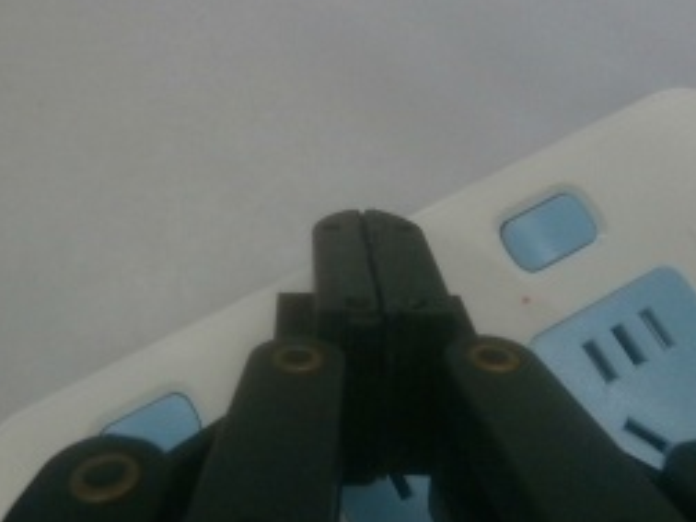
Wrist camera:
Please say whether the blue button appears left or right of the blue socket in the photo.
left

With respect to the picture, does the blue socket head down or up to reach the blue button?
up

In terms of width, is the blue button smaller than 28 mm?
yes

